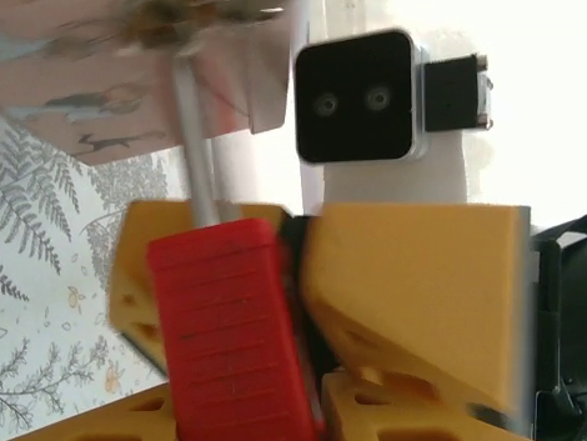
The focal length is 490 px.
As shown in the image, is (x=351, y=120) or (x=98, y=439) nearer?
(x=98, y=439)

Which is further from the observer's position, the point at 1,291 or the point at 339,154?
the point at 1,291

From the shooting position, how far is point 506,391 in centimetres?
7.5

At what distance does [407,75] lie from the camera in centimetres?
15.4

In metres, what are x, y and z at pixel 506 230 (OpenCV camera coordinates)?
(0.033, 0.002, 0.080)

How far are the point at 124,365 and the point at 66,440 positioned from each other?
0.833 feet

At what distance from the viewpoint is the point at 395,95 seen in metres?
0.16

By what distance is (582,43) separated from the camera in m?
0.66

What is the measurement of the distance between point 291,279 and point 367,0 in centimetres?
66.4

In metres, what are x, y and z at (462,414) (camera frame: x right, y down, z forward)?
(0.026, 0.030, 0.079)

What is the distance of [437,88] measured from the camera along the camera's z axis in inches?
6.32

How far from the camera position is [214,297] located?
7.2cm

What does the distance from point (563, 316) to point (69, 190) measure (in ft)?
0.75

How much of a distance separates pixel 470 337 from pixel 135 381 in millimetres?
288

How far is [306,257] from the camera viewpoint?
0.08 metres

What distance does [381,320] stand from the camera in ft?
0.24

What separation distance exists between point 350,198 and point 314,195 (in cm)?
52.2

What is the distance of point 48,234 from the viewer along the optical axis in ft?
0.73

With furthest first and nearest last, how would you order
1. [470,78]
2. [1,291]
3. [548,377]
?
[1,291], [470,78], [548,377]

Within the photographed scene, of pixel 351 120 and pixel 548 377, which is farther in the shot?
pixel 351 120

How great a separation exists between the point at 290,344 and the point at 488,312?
0.100ft

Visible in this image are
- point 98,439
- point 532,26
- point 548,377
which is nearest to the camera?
point 98,439

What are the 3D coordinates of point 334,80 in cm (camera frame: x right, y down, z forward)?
(1.3, -4.6, 16.3)
